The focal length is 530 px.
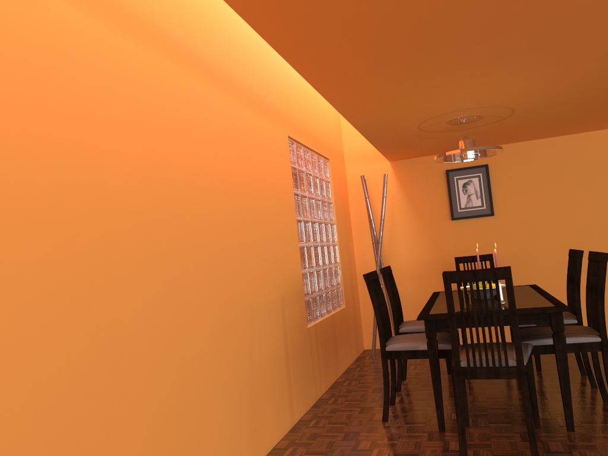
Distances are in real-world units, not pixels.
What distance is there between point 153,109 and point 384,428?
6.35ft

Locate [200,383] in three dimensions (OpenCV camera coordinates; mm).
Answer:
(-395, 595, 2018)

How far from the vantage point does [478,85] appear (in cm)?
273

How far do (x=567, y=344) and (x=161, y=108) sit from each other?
2174 mm

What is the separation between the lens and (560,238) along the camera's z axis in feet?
14.6

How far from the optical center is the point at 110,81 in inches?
66.7

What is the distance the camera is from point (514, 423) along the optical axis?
8.54ft

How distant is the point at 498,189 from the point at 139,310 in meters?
3.70

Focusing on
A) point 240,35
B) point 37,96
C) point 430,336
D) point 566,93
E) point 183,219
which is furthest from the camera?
point 566,93

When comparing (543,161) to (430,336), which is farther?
(543,161)

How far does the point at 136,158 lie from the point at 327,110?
2.99 m

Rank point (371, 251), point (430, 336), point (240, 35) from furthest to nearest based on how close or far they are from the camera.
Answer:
point (371, 251) > point (240, 35) > point (430, 336)

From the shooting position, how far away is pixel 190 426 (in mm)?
1915

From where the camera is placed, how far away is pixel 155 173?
1880 mm

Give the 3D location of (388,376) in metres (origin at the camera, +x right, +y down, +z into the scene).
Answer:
(0.45, 0.80, 2.83)

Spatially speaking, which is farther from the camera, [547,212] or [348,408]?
[547,212]

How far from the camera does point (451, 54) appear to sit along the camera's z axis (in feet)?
7.33

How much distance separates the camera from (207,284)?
2.15 meters

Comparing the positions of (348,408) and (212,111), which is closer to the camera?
(212,111)

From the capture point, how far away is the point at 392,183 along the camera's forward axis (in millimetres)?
4871

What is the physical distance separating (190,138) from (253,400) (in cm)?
123

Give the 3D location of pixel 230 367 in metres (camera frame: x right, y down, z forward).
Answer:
(-0.32, 0.60, 2.27)

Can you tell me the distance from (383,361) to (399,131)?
161 centimetres
